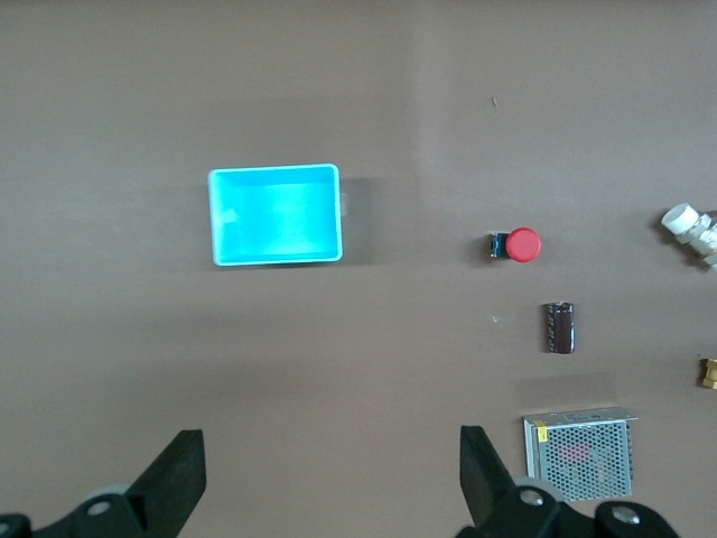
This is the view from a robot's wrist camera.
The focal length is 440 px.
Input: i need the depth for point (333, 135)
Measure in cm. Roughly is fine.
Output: 55 cm
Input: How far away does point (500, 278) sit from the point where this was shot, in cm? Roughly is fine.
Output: 56 cm
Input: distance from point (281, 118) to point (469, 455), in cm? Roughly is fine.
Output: 51 cm
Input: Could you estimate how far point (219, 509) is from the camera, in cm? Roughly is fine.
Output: 58 cm
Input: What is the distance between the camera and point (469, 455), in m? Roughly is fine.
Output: 0.13 m
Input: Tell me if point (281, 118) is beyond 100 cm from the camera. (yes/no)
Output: No
